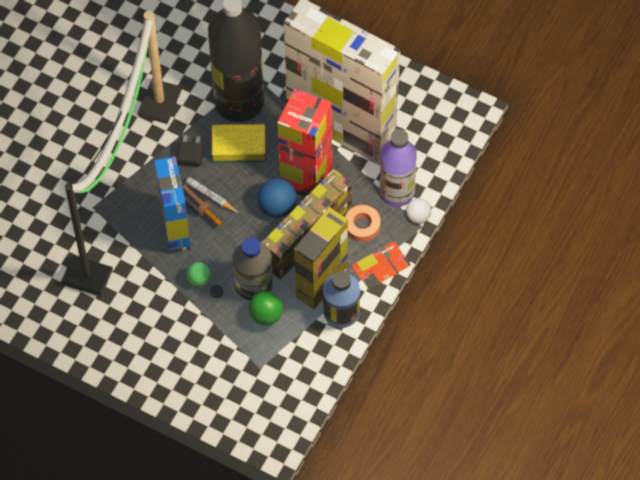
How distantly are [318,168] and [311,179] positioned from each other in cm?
3.0

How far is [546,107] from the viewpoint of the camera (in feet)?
16.542

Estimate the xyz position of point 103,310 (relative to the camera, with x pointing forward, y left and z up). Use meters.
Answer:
(4.148, 0.361, -0.117)

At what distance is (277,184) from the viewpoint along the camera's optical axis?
417.9 cm

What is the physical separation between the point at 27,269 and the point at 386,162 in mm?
631

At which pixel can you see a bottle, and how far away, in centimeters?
[341,300], 404.9 centimeters

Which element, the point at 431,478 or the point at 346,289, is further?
the point at 431,478

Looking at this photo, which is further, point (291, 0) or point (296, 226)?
point (291, 0)

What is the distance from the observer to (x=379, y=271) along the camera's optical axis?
417.6 centimetres

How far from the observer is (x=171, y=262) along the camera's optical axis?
4.187 metres

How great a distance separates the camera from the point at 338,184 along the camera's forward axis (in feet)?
13.626

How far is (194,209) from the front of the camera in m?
4.211

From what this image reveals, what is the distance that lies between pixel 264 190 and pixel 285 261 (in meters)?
0.133

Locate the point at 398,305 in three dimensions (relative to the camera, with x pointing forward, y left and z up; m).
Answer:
(4.842, -0.153, -0.127)

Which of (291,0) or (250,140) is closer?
(250,140)

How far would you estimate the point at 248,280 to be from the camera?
4086 millimetres

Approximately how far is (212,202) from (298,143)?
234mm

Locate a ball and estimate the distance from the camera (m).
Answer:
(198,274), 4.135 m

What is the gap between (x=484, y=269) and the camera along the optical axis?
15.997ft
